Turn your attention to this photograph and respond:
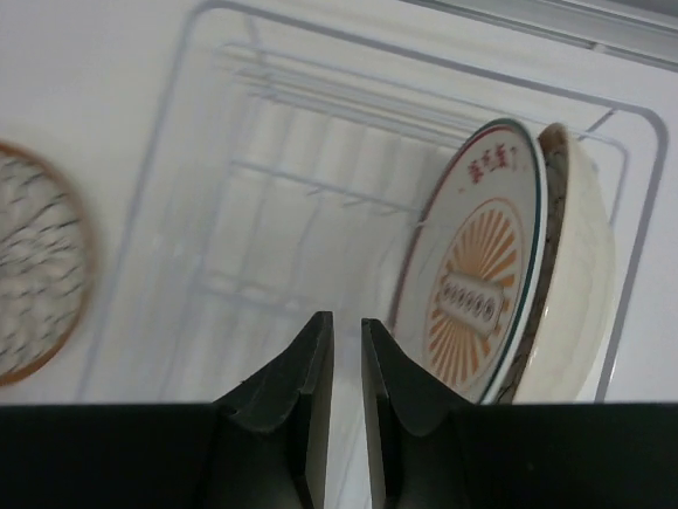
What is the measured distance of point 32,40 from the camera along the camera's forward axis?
0.416m

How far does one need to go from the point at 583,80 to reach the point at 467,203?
21.4 centimetres

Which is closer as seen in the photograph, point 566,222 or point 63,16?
point 566,222

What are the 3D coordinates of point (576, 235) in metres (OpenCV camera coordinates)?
(0.098, -0.008, 0.185)

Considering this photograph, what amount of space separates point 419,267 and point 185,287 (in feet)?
0.651

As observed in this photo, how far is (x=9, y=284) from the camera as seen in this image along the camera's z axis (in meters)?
0.397

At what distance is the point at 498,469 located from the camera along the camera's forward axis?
0.031 m

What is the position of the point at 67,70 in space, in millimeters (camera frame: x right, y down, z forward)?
(-241, -163, 413)

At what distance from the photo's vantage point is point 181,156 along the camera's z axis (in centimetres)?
40.3

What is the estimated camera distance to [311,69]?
40.0cm

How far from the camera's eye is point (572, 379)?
0.644 ft

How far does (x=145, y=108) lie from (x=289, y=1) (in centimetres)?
15.7

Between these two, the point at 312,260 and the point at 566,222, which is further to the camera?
the point at 312,260

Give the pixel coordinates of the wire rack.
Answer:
(322, 186)

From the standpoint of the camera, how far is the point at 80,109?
1.347ft

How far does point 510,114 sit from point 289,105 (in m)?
0.189

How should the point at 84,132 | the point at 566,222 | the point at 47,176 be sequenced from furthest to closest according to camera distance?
the point at 84,132, the point at 47,176, the point at 566,222

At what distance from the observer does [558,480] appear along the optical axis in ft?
0.099
